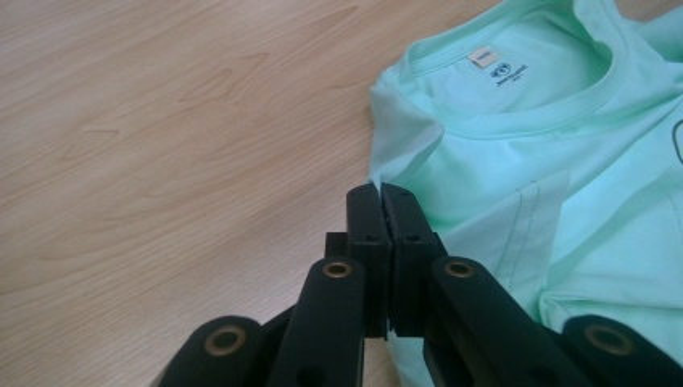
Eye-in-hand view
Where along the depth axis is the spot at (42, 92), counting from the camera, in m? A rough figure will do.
I'd say 0.21 meters.

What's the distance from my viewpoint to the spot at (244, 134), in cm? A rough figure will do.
Roughly 19 centimeters.

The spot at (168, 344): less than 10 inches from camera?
Yes

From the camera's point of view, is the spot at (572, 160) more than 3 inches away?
Yes

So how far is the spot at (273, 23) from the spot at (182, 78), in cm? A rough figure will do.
Straight line: 7 centimeters.

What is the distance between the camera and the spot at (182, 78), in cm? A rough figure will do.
Somewhere near 21 centimeters.

